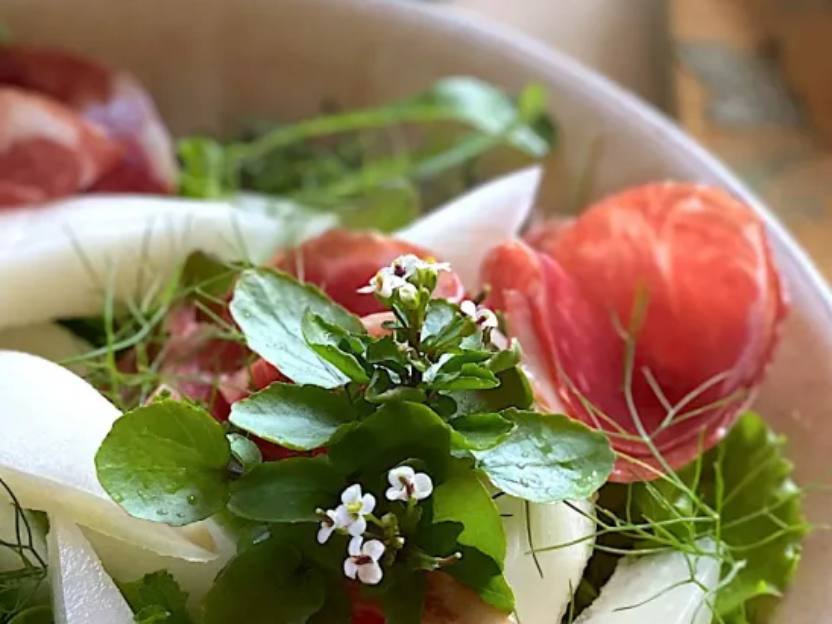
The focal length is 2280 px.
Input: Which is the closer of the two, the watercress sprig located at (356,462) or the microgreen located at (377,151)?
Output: watercress sprig
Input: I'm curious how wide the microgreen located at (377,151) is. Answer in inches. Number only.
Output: 1.0
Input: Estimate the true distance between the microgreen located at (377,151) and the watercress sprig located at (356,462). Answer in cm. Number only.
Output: 17.6
